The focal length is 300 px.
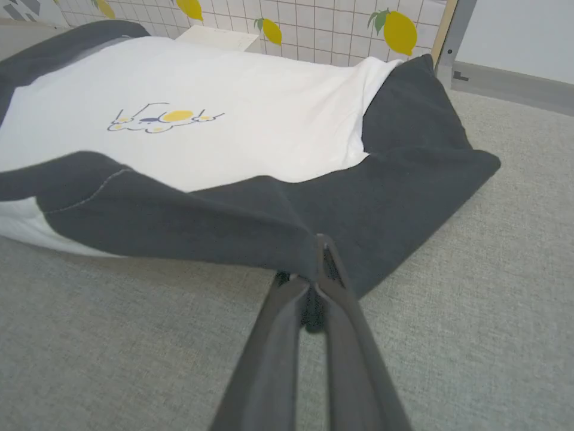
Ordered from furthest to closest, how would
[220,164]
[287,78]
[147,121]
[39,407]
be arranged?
[287,78] → [147,121] → [220,164] → [39,407]

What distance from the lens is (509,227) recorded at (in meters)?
0.187

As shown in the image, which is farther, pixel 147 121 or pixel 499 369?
pixel 147 121

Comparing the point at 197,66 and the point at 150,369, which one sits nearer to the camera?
the point at 150,369

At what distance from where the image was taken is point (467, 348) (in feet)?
0.492

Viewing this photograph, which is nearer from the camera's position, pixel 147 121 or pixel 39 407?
pixel 39 407

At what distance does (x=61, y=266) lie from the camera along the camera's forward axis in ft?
0.594

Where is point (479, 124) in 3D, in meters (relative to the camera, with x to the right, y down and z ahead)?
(0.165, -0.078, 0.243)

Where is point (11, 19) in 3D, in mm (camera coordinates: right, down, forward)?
(-1023, -728, 1070)

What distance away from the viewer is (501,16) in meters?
0.649

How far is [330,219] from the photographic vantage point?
0.188 m

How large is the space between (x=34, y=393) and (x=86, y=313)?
0.042m

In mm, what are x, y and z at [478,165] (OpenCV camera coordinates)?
(139, -36, 206)

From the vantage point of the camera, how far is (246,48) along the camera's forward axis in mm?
733

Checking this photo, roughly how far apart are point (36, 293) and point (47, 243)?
3.0 cm

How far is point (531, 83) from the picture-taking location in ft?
2.384

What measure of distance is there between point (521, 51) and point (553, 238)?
771 mm

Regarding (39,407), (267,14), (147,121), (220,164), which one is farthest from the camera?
(267,14)

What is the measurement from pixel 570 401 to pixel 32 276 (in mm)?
302

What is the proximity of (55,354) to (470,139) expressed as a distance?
311 millimetres

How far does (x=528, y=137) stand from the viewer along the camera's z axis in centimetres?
23.6

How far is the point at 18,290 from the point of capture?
0.570 feet

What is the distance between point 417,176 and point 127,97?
25.9cm
